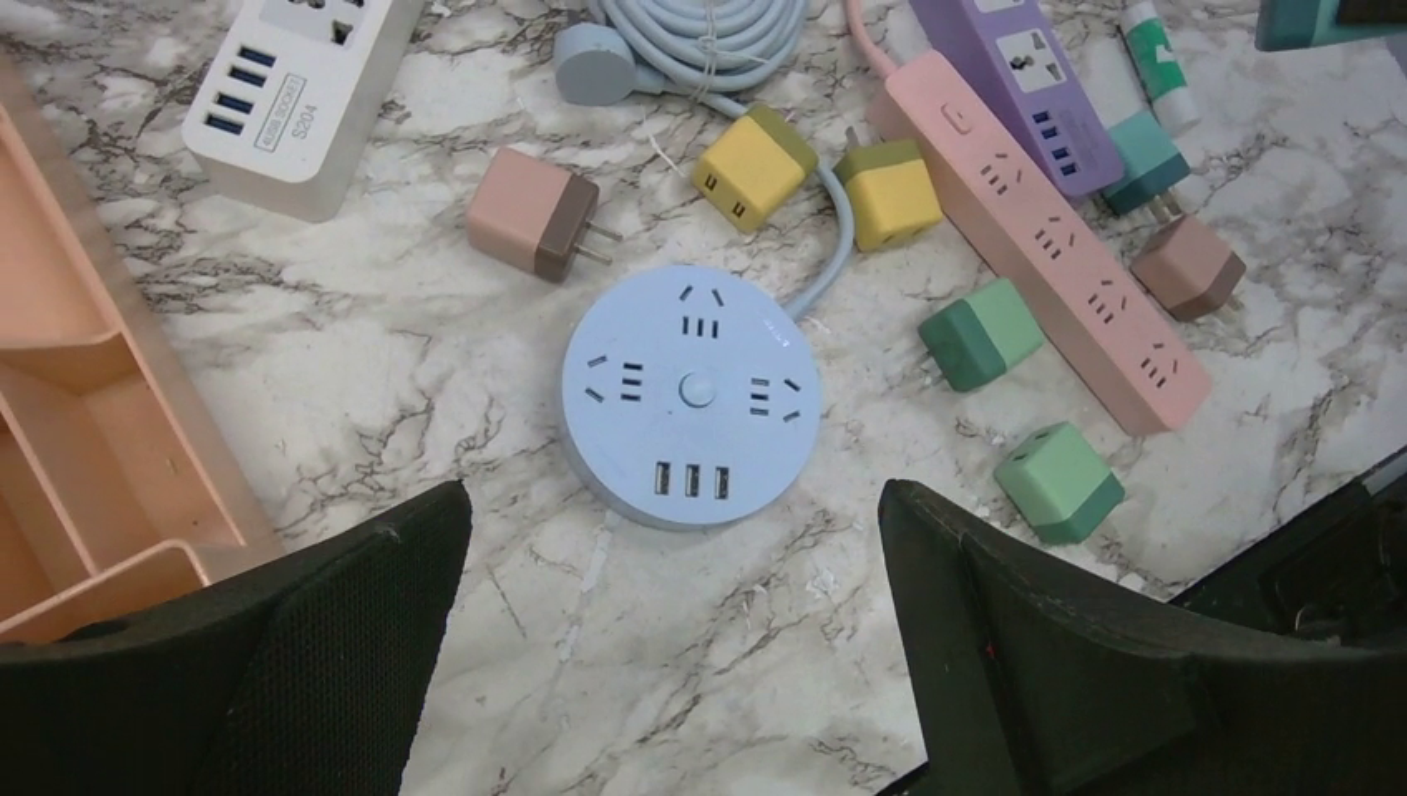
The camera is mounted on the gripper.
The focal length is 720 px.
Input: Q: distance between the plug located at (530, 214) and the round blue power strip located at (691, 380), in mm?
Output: 93 millimetres
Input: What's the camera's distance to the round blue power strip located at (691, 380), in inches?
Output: 11.4 inches
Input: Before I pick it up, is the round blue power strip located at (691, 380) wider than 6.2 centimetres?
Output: yep
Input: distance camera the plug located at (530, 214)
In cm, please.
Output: 29.0 centimetres
